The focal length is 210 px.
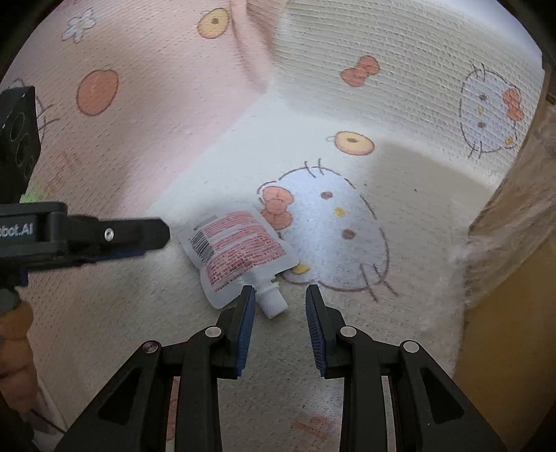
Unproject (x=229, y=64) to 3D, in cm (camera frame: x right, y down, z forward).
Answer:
(-7.0, -24.5, 23.5)

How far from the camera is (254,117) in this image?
28.4 centimetres

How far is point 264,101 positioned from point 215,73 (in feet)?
0.290

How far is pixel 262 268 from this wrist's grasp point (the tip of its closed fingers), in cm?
2.0

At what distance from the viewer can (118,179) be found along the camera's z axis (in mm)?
192

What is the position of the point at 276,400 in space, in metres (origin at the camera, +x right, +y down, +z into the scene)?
(-0.001, 0.101, 0.101)

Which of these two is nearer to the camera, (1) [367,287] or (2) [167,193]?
(1) [367,287]

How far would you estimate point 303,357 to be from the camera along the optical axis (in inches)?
4.57

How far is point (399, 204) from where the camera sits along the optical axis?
17.8cm

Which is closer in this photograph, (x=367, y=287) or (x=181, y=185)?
(x=367, y=287)

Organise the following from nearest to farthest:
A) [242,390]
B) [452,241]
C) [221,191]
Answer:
1. [242,390]
2. [452,241]
3. [221,191]

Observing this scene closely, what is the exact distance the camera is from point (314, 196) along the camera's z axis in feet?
0.631

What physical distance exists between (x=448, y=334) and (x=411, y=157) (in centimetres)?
20.8

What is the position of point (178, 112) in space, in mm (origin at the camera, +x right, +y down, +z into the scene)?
(-125, -153, 219)

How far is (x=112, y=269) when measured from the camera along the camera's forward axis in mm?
163

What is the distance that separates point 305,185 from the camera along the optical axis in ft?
0.662

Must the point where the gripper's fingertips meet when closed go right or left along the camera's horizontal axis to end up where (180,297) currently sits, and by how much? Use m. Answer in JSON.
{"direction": "left", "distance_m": 0.075}

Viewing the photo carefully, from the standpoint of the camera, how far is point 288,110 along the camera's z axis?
29.0 cm

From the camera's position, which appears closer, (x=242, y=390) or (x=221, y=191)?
(x=242, y=390)

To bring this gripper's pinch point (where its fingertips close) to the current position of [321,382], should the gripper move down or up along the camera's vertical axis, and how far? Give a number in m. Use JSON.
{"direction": "down", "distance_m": 0.054}

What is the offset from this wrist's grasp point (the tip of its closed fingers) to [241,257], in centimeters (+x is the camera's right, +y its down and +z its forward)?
(-2.5, -2.1, 1.3)

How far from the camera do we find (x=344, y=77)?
0.232m

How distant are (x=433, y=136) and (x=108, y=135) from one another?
0.424m

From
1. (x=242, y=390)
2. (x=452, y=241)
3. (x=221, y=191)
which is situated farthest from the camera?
(x=221, y=191)

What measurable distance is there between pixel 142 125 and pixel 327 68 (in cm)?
25.9

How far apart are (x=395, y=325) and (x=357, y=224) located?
87mm

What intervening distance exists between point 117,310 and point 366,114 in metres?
0.373
